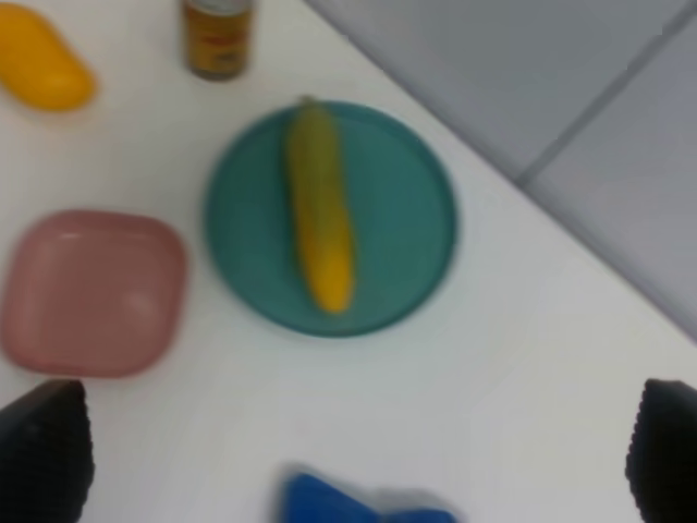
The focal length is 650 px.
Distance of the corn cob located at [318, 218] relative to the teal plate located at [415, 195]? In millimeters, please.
Close to 109 millimeters.
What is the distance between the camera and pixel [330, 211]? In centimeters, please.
Roughly 54.9 centimeters from the viewpoint.
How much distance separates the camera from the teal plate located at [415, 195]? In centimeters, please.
The camera is 60.6 centimeters from the teal plate located at [415, 195].
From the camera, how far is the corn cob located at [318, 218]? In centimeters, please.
Close to 54.6 centimeters.
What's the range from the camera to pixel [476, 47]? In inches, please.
It's roughly 23.2 inches from the lens.
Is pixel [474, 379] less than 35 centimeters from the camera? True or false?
False
